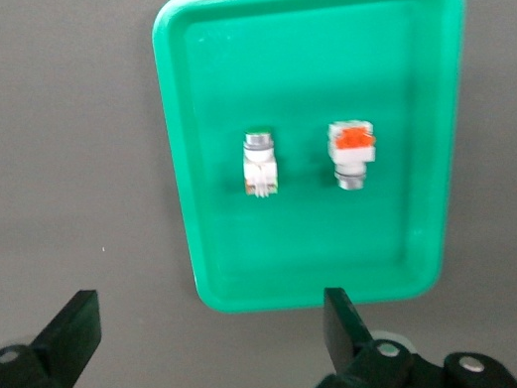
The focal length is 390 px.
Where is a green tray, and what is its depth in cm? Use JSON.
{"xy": [297, 56], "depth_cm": 36.1}
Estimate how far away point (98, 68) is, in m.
0.368
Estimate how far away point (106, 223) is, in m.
0.428
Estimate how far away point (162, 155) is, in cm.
39.9
